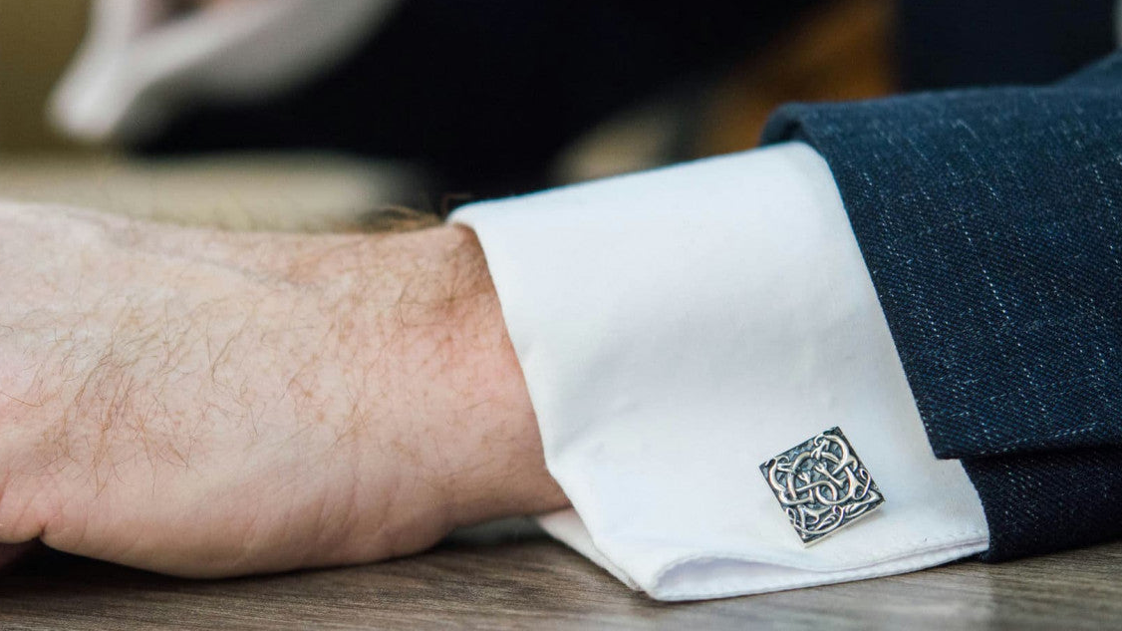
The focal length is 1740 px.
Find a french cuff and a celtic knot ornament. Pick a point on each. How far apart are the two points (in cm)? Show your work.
French cuff: at (712, 373), depth ≈ 29.8 cm
Celtic knot ornament: at (821, 485), depth ≈ 29.0 cm
Difference across the image ≈ 2.6 cm
Depth difference = 29.8 − 29.0 = 0.8 cm
Total distance = √(difference across the image² + depth difference²) = √(2.6² + 0.8²) = 2.7 cm
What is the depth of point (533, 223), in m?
0.306
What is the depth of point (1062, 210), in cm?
28.9
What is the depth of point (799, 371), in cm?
29.7
